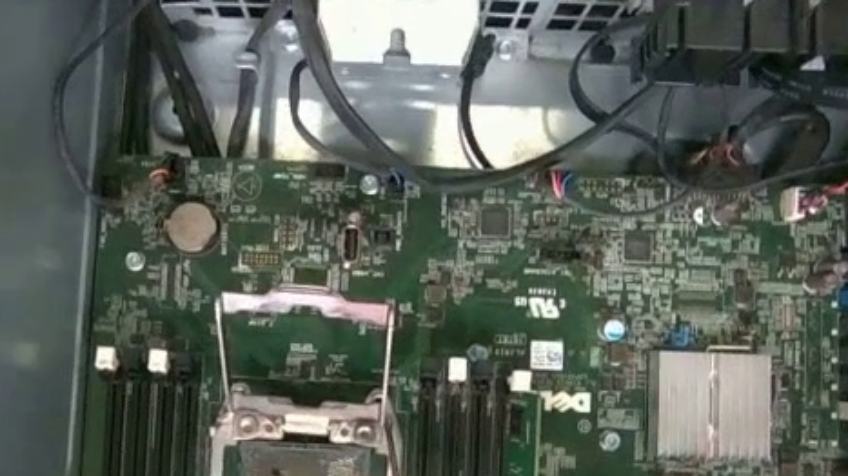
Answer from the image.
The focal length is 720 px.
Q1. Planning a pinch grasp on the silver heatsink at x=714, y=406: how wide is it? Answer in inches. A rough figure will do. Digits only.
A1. 2

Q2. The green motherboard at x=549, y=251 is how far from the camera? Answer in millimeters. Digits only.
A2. 286

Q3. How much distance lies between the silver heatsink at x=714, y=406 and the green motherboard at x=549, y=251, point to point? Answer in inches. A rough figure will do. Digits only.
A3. 3

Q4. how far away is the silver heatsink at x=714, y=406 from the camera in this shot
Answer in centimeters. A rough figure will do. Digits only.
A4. 28

